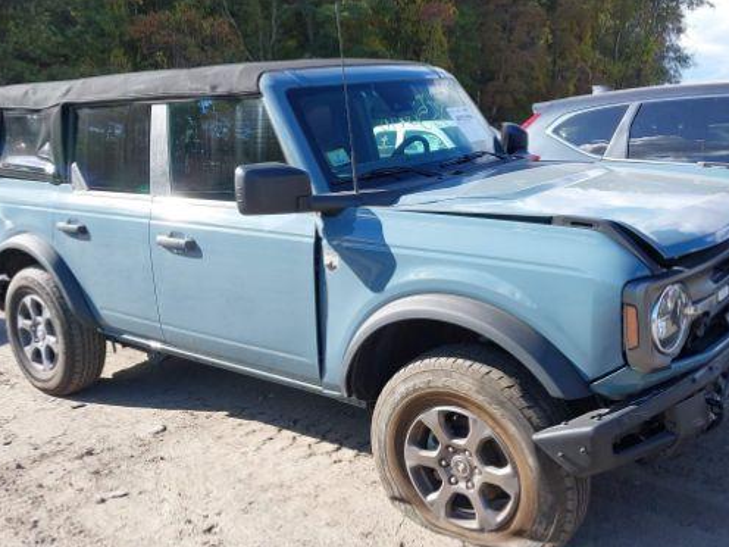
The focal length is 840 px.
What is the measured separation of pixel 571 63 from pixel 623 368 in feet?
93.3

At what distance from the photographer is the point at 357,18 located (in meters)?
21.5

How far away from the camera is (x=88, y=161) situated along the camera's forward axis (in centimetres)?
504

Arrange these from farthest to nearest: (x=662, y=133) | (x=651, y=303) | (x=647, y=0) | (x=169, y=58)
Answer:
(x=647, y=0)
(x=169, y=58)
(x=662, y=133)
(x=651, y=303)

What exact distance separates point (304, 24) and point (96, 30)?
588 centimetres

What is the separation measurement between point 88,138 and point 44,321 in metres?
1.23

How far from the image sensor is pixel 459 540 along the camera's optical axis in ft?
11.1

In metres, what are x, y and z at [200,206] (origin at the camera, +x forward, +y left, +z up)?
(4.24, 0.82, 0.34)

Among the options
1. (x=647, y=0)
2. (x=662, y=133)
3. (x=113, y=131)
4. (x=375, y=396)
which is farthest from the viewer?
(x=647, y=0)

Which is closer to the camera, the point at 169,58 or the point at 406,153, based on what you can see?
the point at 406,153

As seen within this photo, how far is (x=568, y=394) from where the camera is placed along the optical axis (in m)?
2.91

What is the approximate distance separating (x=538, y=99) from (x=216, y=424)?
25.8 m

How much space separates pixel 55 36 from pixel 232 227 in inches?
681

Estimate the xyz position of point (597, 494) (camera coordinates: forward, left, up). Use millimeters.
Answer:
(3712, -1047, -995)

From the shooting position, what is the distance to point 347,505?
12.4 ft

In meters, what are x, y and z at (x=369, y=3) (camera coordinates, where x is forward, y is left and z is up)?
(21.47, -0.14, 6.90)

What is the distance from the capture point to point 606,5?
102 ft

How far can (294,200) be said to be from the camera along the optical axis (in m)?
3.45

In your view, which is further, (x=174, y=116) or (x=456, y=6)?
(x=456, y=6)

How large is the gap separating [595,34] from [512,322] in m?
32.4

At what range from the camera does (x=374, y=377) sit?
12.3 ft

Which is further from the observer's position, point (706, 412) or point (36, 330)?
point (36, 330)

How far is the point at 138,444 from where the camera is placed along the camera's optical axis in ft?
15.2
